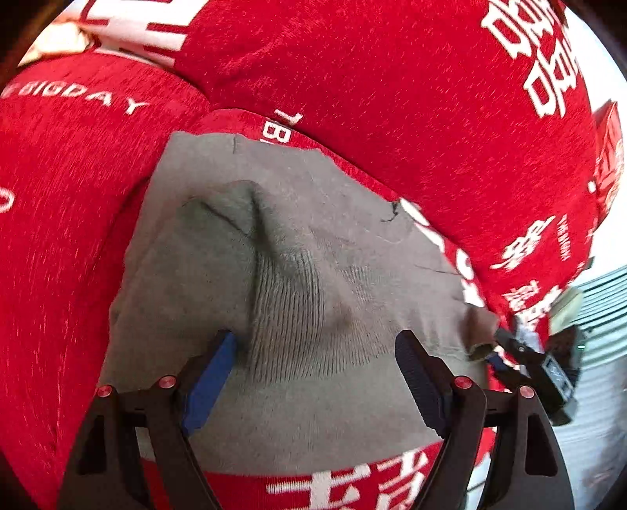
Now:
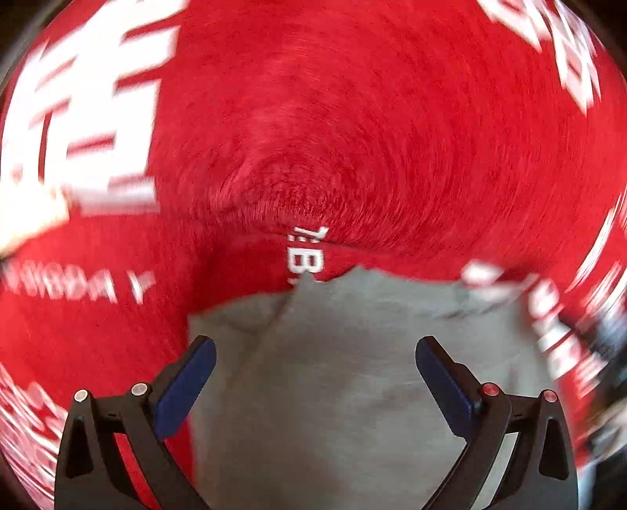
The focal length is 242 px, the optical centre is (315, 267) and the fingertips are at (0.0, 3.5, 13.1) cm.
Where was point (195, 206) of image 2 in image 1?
[202, 70]
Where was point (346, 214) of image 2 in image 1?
[323, 106]
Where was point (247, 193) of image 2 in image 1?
[256, 66]
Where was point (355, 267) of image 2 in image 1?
[314, 151]
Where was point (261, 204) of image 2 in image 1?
[262, 79]
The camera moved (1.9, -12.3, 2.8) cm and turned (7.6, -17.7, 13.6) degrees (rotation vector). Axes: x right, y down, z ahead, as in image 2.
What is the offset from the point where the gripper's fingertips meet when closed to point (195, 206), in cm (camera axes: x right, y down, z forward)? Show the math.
Same point in image 1: (202, 70)
Lens distortion: too large to triangulate
Estimated depth ≈ 18.9 cm
Right of the camera ≈ -10.5 cm
Down from the camera ≈ -5.3 cm
From the fingertips = (right, down, depth) − fingertips = (-10.5, -5.3, 18.9) − (0.0, 3.5, 13.1) = (-10.5, -8.8, 5.8) cm
Between the fingers? no
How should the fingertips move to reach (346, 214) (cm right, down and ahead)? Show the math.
Same point in image 1: (323, 106)
Lens distortion: too large to triangulate
Estimated depth ≈ 18.6 cm
Right of the camera ≈ 2.5 cm
Down from the camera ≈ -4.2 cm
From the fingertips = (right, down, depth) − fingertips = (2.5, -4.2, 18.6) − (0.0, 3.5, 13.1) = (2.5, -7.7, 5.5) cm
Between the fingers? no
